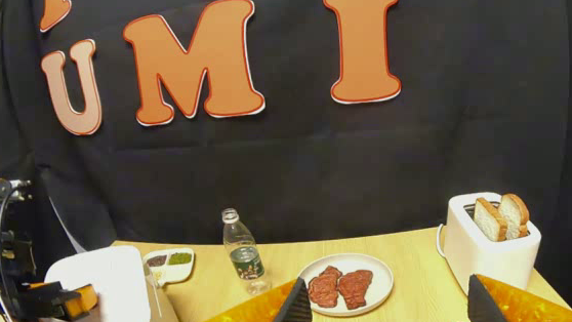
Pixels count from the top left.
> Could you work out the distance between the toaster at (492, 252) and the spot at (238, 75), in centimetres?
65
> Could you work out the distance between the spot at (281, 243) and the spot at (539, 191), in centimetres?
75
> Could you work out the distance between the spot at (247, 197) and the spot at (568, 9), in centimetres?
102
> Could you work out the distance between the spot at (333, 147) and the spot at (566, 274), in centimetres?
79
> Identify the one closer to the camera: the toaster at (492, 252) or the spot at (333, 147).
toaster at (492, 252)
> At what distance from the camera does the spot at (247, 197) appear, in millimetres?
855
